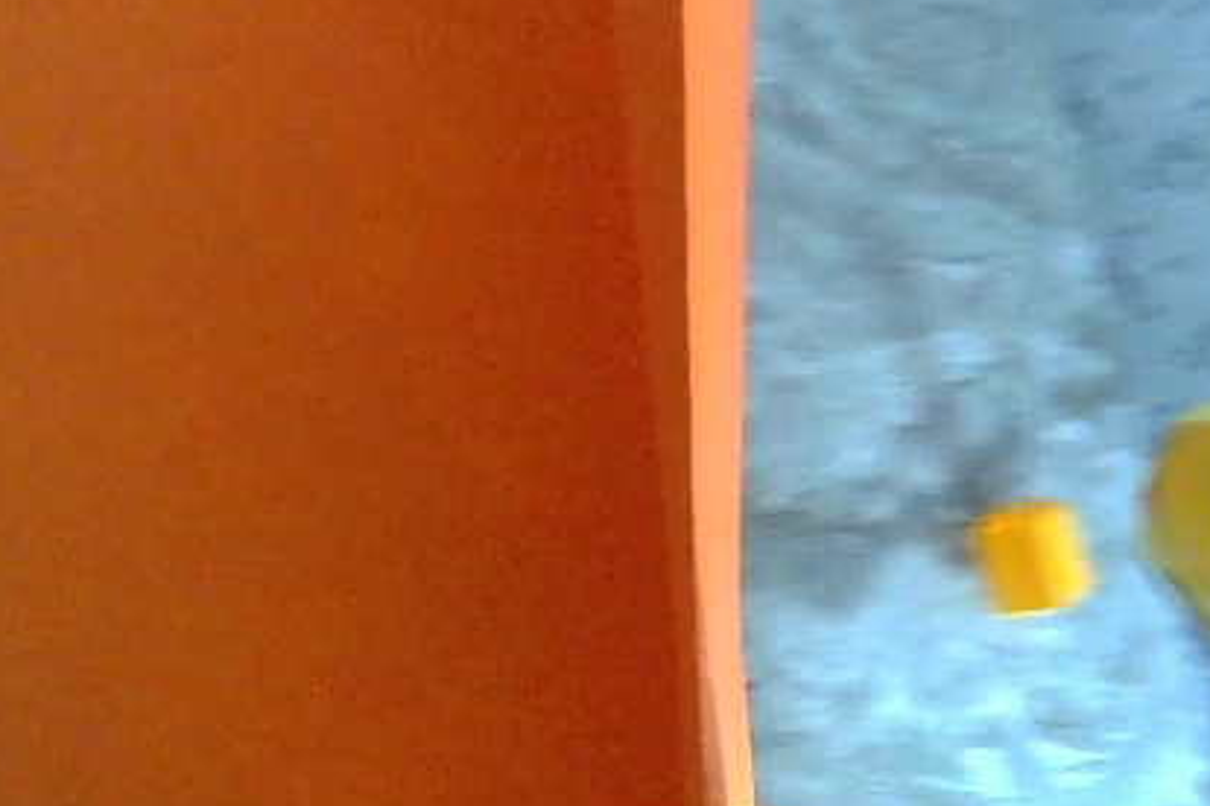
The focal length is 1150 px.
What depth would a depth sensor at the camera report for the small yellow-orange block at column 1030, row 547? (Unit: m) 0.484
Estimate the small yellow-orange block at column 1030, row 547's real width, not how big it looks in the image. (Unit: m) 0.043
